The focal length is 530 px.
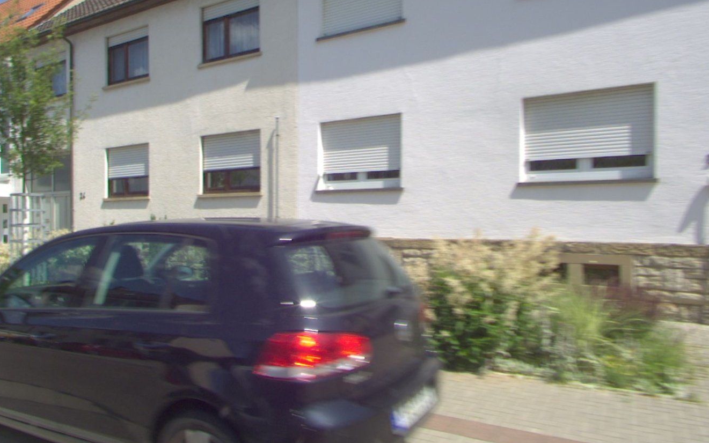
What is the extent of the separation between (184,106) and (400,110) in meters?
5.57

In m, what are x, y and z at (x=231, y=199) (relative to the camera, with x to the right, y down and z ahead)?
(-2.77, -0.48, 11.59)

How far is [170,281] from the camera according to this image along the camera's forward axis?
2534 millimetres

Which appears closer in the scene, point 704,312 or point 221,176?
point 704,312

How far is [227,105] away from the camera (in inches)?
458

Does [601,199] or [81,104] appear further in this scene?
[81,104]

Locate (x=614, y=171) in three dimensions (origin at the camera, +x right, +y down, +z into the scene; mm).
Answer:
(3833, -716, 8273)

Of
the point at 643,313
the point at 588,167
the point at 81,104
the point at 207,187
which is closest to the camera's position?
the point at 643,313

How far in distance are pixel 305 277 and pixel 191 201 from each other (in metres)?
9.77

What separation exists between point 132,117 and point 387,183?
740cm

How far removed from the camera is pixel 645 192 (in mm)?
7937

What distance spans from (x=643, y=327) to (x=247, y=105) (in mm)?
8538

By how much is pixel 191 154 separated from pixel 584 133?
27.1 ft

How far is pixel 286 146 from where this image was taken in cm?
1090

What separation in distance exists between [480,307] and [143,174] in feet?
34.1

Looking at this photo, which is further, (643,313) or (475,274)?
(643,313)

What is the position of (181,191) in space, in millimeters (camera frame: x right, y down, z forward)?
(-4179, -697, 12344)

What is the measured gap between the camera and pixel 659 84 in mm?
7865

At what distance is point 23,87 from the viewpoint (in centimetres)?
622

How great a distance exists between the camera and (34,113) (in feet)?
19.6

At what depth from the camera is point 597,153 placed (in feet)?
27.3

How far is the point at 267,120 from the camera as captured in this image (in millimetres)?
11123

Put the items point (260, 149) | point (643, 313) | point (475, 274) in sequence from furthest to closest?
point (260, 149) > point (643, 313) > point (475, 274)
